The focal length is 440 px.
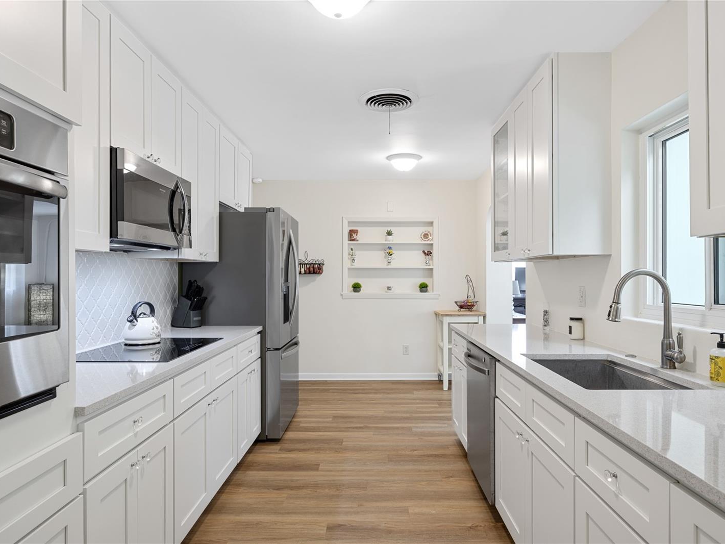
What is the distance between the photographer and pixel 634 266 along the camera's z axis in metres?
2.27

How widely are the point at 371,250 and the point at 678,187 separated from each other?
152 inches

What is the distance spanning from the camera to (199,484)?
2236 millimetres

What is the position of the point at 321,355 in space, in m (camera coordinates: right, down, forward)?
(-0.51, 1.05, 5.59)

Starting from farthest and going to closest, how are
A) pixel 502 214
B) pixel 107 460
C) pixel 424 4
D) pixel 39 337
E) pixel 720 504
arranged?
pixel 502 214 > pixel 424 4 > pixel 107 460 > pixel 39 337 > pixel 720 504

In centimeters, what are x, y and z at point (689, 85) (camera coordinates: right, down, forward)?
(95, -54, 127)

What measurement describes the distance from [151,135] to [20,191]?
4.75 feet

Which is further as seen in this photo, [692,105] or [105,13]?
[105,13]

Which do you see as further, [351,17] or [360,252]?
[360,252]

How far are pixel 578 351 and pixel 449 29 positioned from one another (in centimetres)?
173

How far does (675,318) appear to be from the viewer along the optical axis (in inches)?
78.4

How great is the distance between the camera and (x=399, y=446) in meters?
3.35

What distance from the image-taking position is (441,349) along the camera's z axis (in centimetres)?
532

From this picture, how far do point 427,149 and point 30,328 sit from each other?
11.9 ft

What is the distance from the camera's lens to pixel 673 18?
6.20 ft

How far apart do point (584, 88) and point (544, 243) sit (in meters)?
0.87

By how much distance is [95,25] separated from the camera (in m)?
1.94

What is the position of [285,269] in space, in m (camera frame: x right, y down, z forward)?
(-0.63, -0.02, 3.66)

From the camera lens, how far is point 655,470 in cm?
99

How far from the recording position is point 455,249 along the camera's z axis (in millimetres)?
5579

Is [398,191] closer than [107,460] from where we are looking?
No

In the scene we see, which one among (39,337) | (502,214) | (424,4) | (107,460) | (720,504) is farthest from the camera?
(502,214)

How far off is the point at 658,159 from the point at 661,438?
1.72 m
